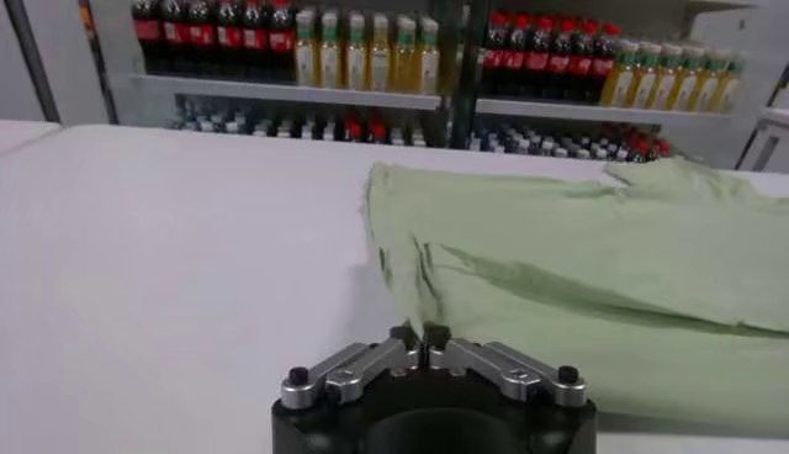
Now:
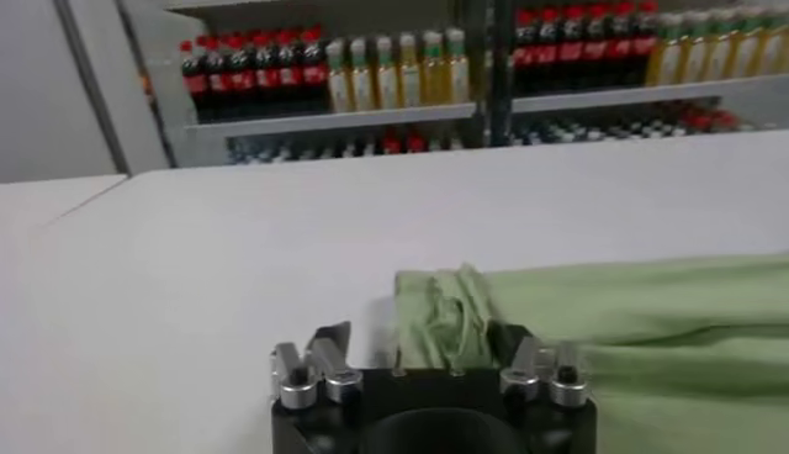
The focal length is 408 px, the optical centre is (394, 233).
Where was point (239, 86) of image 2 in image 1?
[197, 41]
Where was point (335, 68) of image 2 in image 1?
[304, 38]
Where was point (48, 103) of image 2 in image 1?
out of view
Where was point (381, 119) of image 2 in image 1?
[346, 98]
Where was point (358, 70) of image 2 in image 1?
[327, 45]
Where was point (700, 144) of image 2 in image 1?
[643, 172]
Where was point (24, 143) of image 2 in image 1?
out of view
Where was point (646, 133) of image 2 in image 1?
[594, 150]
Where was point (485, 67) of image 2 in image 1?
[454, 62]
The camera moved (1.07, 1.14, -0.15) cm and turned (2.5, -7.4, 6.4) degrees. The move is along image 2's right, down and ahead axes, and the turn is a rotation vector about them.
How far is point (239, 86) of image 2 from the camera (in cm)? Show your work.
Match in image 1: (197, 41)
Lens distortion: small
Without the rotation = (197, 41) rotated by (-2.5, 7.4, -6.4) degrees = (244, 90)
Disparity in x = 244 - 239 = 5 px, too small to triangulate
Depth by eye ≈ 119.9 cm
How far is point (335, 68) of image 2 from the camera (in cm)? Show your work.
Match in image 1: (304, 38)
Lens distortion: small
Without the rotation = (304, 38) rotated by (-2.5, 7.4, -6.4) degrees = (340, 71)
Disparity in x = 340 - 335 = 5 px, too small to triangulate
Depth by eye ≈ 119.2 cm
